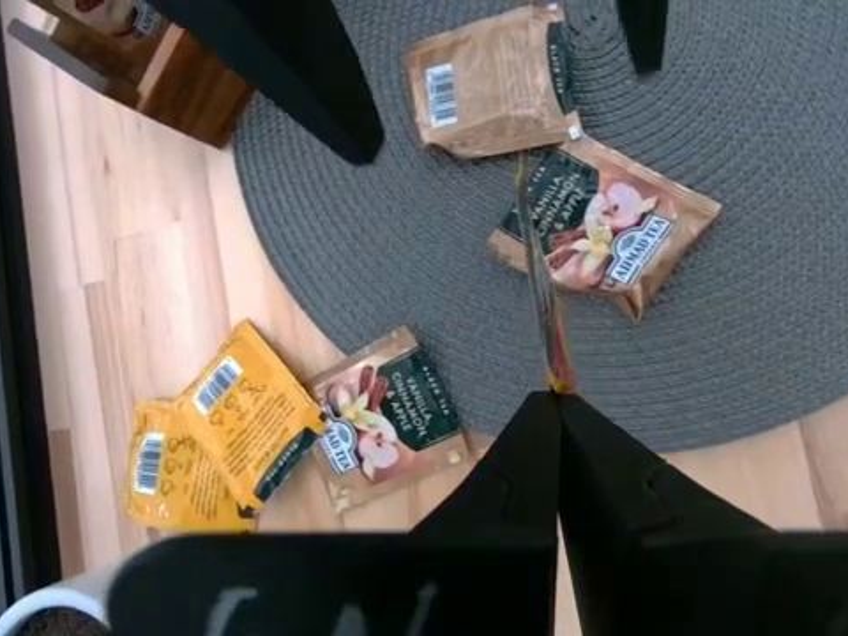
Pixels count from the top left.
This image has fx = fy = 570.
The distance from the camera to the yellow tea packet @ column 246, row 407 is 27.7 cm.
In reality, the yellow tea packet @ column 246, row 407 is 5.9 cm wide.
